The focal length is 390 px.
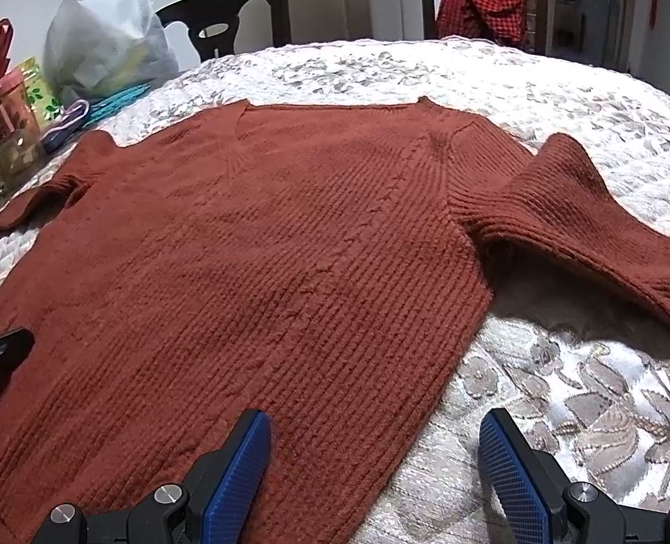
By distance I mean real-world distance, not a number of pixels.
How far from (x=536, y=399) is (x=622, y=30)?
3689 millimetres

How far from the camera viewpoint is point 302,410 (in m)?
0.12

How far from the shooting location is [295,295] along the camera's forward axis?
16.0cm

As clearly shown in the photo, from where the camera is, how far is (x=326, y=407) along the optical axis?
0.12 m

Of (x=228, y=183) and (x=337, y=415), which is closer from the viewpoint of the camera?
(x=337, y=415)

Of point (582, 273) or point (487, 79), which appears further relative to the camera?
point (487, 79)

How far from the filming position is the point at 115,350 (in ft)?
0.50

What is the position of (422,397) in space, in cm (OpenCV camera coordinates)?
(2.8, 4.1, 12.0)

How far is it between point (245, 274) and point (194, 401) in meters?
0.06

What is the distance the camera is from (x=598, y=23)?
2.36 metres

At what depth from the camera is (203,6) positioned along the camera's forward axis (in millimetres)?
766

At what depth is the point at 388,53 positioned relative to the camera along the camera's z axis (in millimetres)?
510

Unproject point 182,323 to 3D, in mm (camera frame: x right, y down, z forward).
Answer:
(-67, 21, 159)

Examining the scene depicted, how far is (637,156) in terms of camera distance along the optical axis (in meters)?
0.24

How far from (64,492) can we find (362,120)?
30.6cm

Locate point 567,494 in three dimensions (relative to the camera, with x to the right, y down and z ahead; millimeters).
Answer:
(50, 48, 63)

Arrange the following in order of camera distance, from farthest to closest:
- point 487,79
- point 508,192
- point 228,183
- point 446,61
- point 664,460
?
point 446,61 → point 487,79 → point 228,183 → point 508,192 → point 664,460

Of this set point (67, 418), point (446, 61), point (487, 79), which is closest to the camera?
point (67, 418)

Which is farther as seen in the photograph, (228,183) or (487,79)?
(487,79)

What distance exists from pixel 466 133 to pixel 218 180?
17.5 centimetres

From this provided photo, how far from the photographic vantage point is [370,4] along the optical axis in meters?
0.96

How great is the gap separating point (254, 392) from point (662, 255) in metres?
0.21

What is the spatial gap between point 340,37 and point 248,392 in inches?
47.09
